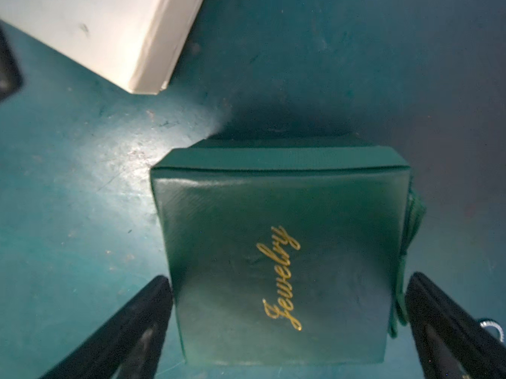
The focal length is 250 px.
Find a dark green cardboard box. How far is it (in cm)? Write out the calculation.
Position in the image: (284, 222)
Edge pixels: (166, 254), (405, 249)
Size in the image = √((405 − 166)² + (254 − 249)²) = 239 px
True size ≈ 7.8 cm
Depth = focal length × true size ÷ size in the image = 250 × 7.8 ÷ 239 = 8.2 cm
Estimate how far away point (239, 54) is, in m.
0.127
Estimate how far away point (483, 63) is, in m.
0.129
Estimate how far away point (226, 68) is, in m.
0.128
